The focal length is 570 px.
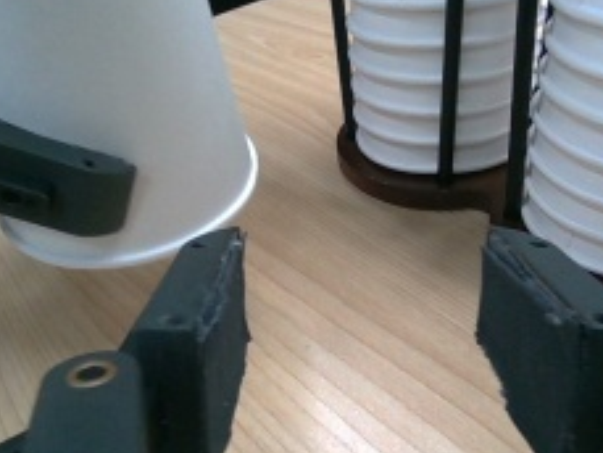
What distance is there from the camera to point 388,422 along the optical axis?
181 mm

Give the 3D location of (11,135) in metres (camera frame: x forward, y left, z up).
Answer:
(0.146, 0.073, 0.023)

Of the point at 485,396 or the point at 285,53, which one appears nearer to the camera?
the point at 485,396

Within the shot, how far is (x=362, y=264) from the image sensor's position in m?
0.242

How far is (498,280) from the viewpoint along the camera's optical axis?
0.296 feet

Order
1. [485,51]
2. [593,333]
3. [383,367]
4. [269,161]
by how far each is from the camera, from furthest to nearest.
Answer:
[269,161] → [485,51] → [383,367] → [593,333]

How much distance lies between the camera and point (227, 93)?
7.08 inches

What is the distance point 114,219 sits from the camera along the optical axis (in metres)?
0.158

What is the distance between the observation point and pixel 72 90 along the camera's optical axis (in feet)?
0.477

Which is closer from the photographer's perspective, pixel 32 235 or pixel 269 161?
pixel 32 235

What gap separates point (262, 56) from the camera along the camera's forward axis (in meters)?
0.448

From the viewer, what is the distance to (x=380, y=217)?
0.873 ft

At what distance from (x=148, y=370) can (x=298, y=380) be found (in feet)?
0.444

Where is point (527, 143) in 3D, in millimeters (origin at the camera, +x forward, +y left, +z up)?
(214, -86, 31)

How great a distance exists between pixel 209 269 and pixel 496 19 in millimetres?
184

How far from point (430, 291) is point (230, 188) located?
9.2 cm

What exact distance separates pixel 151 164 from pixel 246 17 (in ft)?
1.345

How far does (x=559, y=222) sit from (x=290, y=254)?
0.111 meters

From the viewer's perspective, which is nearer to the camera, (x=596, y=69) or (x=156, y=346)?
(x=156, y=346)

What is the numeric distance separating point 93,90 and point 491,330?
0.112 meters

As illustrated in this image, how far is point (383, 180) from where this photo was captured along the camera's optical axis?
271 millimetres

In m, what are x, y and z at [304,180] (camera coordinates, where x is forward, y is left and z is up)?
(0.301, -0.002, 0.024)

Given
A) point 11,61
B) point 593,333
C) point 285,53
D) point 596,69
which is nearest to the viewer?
point 593,333
